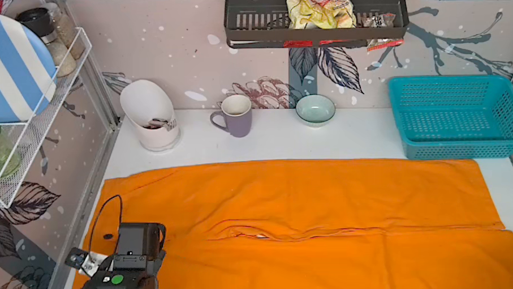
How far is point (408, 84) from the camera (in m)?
1.185
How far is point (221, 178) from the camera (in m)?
1.085
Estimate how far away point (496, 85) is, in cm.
118.8
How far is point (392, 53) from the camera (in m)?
1.156
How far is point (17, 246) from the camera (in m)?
0.867
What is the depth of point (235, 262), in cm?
94.2
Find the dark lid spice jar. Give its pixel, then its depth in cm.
(39, 18), 80.5 cm
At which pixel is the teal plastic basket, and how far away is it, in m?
(453, 116), 1.235 m
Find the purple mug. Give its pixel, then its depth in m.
(236, 109), 1.170 m
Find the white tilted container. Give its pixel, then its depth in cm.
(149, 107), 109.9 cm
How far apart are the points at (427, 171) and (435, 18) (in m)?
0.400
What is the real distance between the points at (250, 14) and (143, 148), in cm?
48.5
